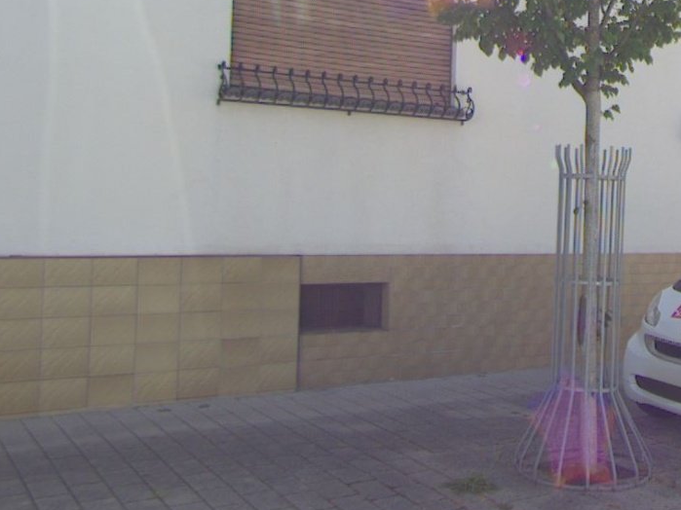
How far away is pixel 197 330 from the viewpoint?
7605mm

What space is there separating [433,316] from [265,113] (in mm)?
2198

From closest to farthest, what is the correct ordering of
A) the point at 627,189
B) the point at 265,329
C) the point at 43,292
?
the point at 43,292, the point at 265,329, the point at 627,189

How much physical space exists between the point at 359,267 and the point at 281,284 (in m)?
0.71

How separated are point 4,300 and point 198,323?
50.9 inches

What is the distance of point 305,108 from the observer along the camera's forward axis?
25.9 ft

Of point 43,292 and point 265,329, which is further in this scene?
point 265,329

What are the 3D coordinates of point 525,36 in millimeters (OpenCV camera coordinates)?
(1083, -1247, 5548)

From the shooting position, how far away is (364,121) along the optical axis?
809 cm

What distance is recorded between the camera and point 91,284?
7280 millimetres

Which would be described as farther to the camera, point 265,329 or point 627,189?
point 627,189

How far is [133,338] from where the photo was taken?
7399 mm

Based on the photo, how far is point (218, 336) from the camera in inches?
301

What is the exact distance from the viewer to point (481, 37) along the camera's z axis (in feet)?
18.2

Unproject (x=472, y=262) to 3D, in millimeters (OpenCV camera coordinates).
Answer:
(1179, 66, 8552)

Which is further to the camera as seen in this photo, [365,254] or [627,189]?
[627,189]

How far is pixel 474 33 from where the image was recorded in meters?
5.53

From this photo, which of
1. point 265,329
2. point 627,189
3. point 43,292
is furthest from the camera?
point 627,189

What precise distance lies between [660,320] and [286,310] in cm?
298

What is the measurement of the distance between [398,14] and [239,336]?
293cm

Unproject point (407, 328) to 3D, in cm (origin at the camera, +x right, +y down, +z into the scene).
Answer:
(59, 60, 836)

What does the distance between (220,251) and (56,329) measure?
1195mm

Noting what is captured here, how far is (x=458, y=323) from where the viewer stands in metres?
8.57
